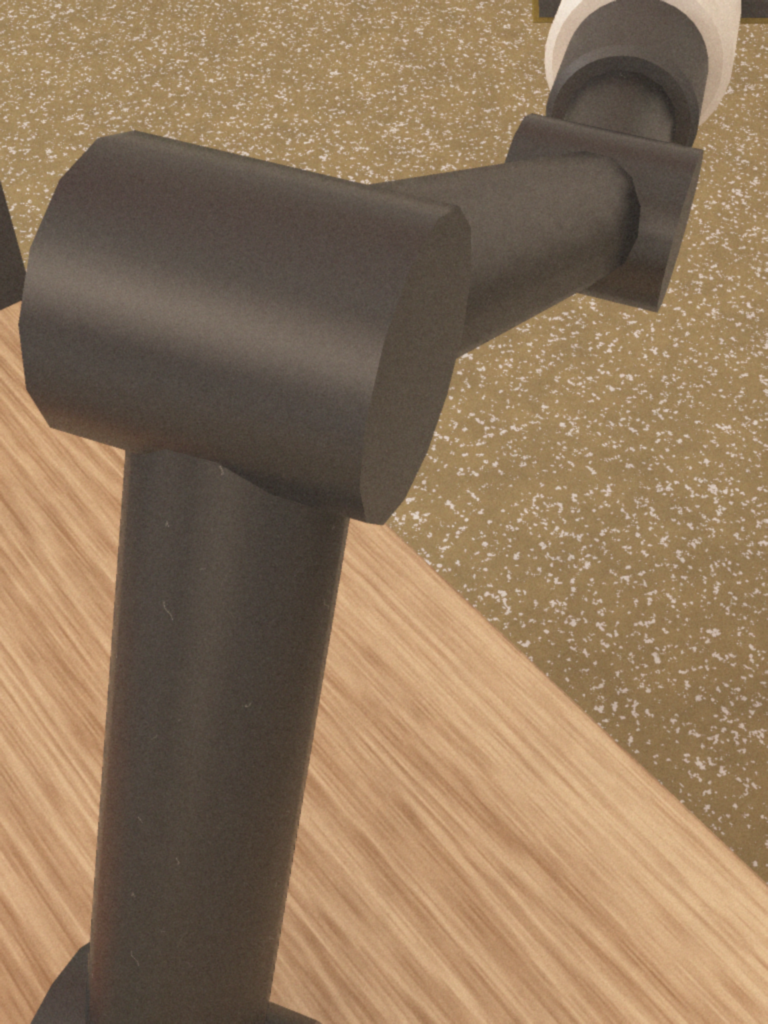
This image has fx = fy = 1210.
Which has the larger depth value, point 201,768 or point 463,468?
point 463,468

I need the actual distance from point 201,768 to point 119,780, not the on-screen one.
about 0.9 inches

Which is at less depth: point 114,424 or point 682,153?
point 114,424

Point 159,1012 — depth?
about 10.4 inches

